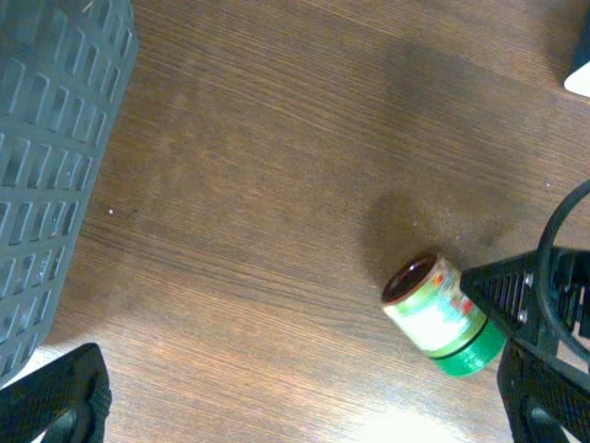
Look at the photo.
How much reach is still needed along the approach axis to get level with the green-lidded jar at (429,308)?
175 millimetres
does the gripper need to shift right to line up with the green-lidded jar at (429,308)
yes
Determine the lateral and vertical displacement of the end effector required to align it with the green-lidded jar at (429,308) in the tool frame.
right: 95 millimetres; down: 121 millimetres
